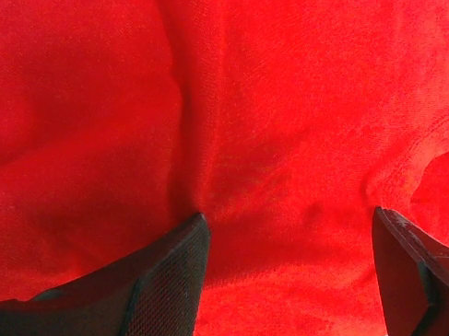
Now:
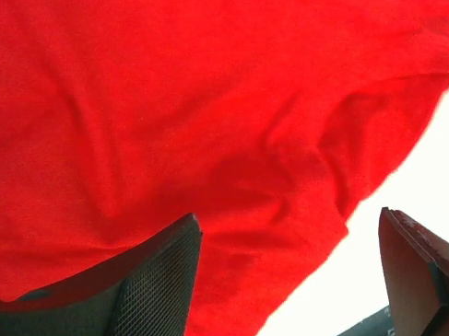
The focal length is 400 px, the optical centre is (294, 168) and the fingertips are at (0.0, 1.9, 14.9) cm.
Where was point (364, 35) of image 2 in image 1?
out of view
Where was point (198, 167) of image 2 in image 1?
[295, 201]
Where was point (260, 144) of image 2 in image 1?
[361, 188]
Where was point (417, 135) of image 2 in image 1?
out of view
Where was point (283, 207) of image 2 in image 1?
[367, 270]
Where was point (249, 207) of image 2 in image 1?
[331, 262]
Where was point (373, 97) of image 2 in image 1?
out of view
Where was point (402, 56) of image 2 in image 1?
out of view
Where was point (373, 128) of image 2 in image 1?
out of view
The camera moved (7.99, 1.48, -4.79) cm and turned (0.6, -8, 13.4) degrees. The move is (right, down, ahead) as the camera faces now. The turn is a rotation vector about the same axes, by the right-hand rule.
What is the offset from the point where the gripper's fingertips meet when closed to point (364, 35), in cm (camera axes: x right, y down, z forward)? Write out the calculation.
Match in image 1: out of view, so can't triangulate
Depth by eye ≈ 25.5 cm
Right of the camera = (x - centre x) × depth / focal length = (364 - 294) × 25.5 / 400 = 4.5 cm
Down from the camera = (y - centre y) × depth / focal length = (35 - 168) × 25.5 / 400 = -8.5 cm
Offset = (right, down, depth) - fingertips = (4.5, -8.5, 25.5) - (0.0, 1.9, 14.9) = (4.5, -10.4, 10.6) cm
Would the fingertips close on that exact spot? no
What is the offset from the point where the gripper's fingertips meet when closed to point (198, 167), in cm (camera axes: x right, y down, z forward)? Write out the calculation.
Match in image 1: (295, 201)
Lens distortion: small
Corrected for the turn = (295, 201) rotated by (-0.6, 8, -13.4) degrees = (359, 198)
Shift in x = 359 - 198 = 161 px
Pixels from centre = 359 - 294 = 65 px
Depth = (focal length × move right - pixels from centre × move ahead) / shift = (400 × 7.99 - 65 × (-4.79)) / 161 = (3196 - (-311.35)) / 161 = 3507.35 / 161 = 21.8 cm
Right of the camera = (x - centre x) × depth / focal length = (198 - 294) × 21.8 / 400 = -5.2 cm
Down from the camera = (y - centre y) × depth / focal length = (167 - 168) × 21.8 / 400 = -0.1 cm
Offset = (right, down, depth) - fingertips = (-5.2, -0.1, 21.8) - (0.0, 1.9, 14.9) = (-5.2, -2.0, 6.9) cm
Would the fingertips close on that exact spot? no
